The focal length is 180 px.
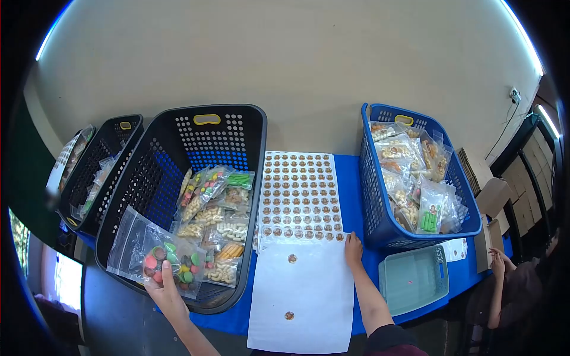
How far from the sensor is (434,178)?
607 millimetres

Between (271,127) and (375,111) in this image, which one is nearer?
(375,111)

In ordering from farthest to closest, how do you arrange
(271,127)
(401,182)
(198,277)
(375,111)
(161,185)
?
(271,127) > (375,111) > (161,185) > (401,182) > (198,277)

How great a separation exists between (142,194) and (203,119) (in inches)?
13.20

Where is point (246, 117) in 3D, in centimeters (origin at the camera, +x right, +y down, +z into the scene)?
(-13.4, -20.4, 55.0)

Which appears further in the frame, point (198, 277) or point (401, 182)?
point (401, 182)

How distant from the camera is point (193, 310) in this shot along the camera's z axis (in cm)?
22.3

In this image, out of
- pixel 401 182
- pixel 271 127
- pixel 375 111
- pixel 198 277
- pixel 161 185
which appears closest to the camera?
pixel 198 277

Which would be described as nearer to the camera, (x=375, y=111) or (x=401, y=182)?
(x=401, y=182)

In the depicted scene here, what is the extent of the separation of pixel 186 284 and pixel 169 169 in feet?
1.769

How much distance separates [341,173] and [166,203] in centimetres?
77.1

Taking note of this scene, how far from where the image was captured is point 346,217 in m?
0.694

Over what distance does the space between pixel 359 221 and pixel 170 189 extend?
78.2 cm

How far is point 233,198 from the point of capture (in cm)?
66.1

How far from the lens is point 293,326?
1.496ft

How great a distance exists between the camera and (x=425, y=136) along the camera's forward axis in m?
0.656

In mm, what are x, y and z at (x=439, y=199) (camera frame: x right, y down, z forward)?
(481, 60, 429)

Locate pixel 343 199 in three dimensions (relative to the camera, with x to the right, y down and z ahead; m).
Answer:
(0.234, 0.079, 0.743)

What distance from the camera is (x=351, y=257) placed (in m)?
0.537

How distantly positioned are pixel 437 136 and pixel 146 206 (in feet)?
4.012

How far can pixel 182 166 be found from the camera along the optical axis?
683mm

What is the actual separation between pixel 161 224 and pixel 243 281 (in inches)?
19.65

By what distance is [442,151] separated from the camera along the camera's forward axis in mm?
573
